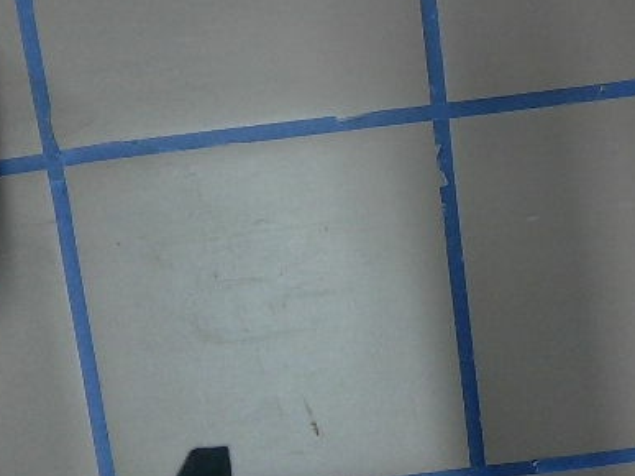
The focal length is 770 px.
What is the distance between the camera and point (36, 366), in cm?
52.7 cm.
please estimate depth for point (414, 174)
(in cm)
47.2 cm.
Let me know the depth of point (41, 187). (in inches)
19.5 in.
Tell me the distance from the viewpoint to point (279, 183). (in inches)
18.9 in.
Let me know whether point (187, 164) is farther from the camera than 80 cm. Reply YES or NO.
NO.
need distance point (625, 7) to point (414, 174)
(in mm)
163 mm.
